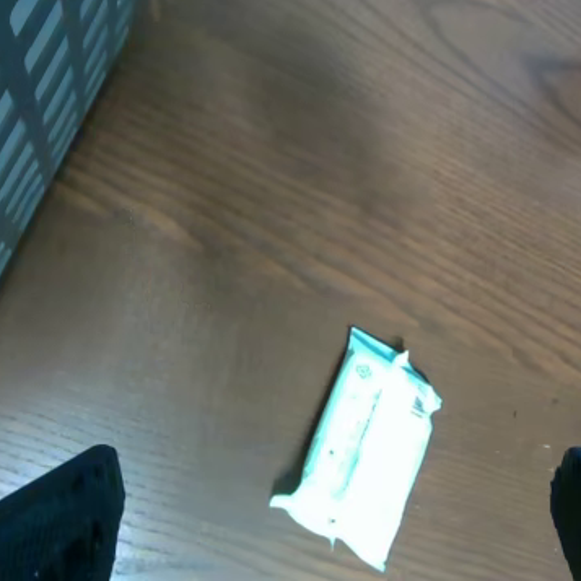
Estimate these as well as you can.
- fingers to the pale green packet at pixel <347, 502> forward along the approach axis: 0.163 m
